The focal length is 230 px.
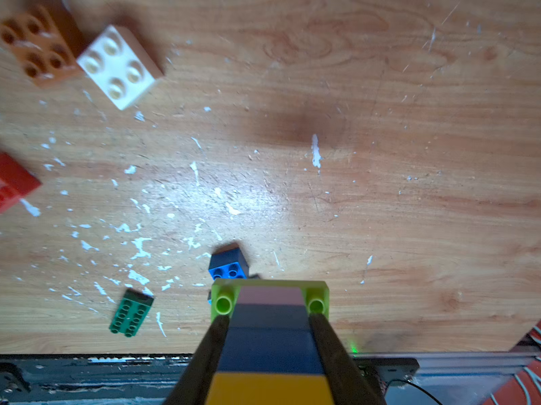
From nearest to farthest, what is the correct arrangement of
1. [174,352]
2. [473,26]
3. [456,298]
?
1. [473,26]
2. [456,298]
3. [174,352]

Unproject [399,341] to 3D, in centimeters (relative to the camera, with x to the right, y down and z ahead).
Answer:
(19.2, 19.2, 34.5)

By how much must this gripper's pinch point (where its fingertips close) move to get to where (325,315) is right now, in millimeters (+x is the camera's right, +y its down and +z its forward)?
(26, 2, 15)

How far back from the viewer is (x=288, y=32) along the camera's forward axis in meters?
0.147

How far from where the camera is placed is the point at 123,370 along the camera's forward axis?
34.6 centimetres

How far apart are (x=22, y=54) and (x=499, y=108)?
33.0 centimetres

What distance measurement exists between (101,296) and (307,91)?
0.302 m

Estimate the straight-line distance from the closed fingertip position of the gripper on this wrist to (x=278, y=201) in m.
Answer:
0.126

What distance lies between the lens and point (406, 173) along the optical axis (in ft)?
0.670

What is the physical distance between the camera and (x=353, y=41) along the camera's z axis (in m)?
0.152

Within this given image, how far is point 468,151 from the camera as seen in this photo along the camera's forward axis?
7.72 inches

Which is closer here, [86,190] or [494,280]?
[86,190]

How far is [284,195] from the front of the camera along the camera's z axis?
0.686 ft

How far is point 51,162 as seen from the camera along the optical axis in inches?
7.21

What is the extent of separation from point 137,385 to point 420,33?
0.531 meters

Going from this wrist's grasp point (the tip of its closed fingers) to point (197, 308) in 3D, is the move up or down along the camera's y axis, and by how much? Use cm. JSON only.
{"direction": "down", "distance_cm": 7.4}

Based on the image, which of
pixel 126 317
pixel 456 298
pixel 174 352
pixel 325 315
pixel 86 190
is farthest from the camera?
pixel 174 352

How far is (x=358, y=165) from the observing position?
0.198 metres

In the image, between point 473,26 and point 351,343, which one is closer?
point 473,26

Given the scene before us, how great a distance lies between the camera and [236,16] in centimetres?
14.2

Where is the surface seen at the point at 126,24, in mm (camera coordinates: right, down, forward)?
(-91, -105, 141)

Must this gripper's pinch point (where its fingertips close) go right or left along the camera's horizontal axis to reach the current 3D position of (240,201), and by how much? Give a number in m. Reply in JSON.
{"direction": "left", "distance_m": 0.028}

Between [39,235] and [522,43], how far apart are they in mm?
426

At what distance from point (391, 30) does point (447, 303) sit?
0.320 m

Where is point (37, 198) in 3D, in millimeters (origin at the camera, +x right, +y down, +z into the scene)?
(-205, -3, 199)

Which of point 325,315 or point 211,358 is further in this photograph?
point 325,315

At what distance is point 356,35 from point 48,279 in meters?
0.363
